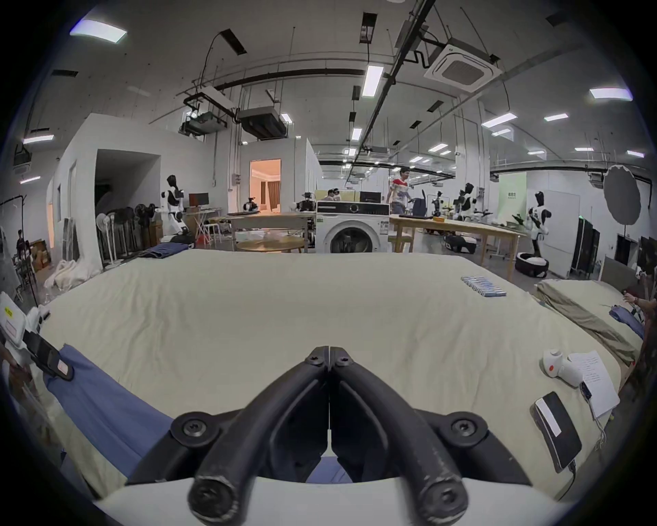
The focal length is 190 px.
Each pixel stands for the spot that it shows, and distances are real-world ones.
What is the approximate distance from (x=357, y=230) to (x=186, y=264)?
1.21 meters

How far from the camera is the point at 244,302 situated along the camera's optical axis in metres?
0.50

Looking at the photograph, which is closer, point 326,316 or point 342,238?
point 326,316

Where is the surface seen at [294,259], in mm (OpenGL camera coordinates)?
(-159, 21, -909)

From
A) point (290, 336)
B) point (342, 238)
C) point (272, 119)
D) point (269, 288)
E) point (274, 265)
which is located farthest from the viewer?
point (272, 119)

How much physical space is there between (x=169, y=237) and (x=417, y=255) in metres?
4.10

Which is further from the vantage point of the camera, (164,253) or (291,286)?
(164,253)

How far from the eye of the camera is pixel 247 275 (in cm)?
68.9

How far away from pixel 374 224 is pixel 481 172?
18.939 feet

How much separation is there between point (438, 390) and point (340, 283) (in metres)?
0.45

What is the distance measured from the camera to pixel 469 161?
439.8cm

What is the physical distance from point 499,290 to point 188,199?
6.19 metres

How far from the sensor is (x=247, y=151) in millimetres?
5387

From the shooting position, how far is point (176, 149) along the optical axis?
3.55 m

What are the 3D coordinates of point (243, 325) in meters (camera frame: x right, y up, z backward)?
(-0.195, -0.142, -0.408)

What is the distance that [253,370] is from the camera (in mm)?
288

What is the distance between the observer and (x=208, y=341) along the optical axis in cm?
33.7

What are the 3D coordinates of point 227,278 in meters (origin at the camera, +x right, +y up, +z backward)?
(-0.373, -0.054, -0.656)

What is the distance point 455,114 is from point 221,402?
754.4 centimetres

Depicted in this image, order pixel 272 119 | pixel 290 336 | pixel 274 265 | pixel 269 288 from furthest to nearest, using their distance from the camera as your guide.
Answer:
pixel 272 119 → pixel 274 265 → pixel 269 288 → pixel 290 336

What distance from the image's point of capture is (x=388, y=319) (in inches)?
17.46

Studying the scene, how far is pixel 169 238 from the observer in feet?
9.62
